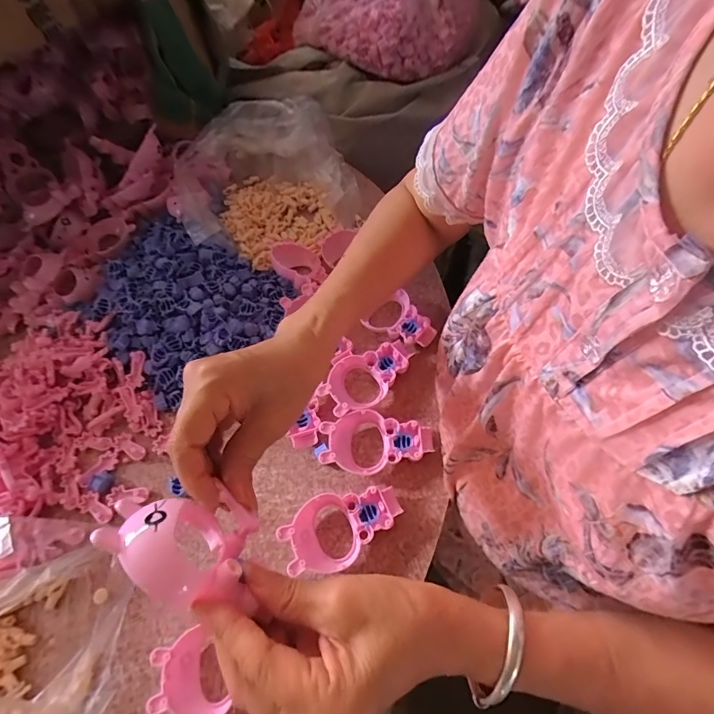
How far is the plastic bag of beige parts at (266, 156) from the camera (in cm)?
52.7
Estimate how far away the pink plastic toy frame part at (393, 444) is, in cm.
37.9
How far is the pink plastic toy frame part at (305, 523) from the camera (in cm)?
34.6
